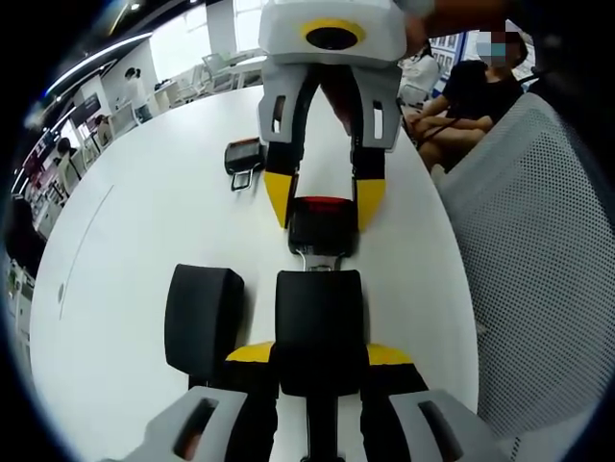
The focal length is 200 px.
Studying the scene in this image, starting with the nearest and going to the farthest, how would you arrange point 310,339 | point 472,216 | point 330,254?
point 310,339, point 330,254, point 472,216

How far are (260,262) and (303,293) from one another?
0.063m

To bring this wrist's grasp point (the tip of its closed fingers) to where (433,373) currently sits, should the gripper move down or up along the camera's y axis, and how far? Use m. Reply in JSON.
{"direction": "down", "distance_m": 0.035}

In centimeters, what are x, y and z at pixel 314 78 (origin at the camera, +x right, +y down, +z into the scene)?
(-0.2, -11.8, 10.8)

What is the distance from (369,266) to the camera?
157 mm

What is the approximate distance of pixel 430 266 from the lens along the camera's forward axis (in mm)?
155

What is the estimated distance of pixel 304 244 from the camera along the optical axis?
5.79 inches

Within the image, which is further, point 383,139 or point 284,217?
point 284,217

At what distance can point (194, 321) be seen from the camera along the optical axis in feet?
0.343

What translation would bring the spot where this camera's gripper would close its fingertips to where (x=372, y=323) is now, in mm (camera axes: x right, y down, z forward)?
(35, -4, 18)

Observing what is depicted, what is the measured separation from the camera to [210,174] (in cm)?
21.9

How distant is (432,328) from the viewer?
0.128 meters

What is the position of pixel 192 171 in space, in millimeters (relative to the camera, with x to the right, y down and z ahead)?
(-169, -100, 226)

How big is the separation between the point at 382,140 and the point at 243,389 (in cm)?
16.0

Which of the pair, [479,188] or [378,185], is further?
[479,188]

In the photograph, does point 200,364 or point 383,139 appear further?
point 383,139

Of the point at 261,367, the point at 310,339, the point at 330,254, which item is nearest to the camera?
the point at 261,367

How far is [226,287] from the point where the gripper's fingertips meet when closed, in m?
0.069

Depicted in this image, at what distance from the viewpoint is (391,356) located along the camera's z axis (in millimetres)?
86

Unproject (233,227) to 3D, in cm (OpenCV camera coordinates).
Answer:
(-7.7, -1.7, 17.6)

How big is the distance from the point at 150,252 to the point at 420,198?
0.294 meters

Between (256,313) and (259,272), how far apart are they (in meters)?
0.032

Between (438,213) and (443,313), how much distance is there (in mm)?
106

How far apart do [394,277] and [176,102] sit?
436.4 centimetres

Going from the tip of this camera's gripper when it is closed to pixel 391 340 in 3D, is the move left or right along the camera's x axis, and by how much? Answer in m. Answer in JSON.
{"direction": "right", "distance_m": 0.049}

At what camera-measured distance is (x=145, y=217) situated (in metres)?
0.187

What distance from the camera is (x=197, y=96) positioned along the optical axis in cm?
237.5
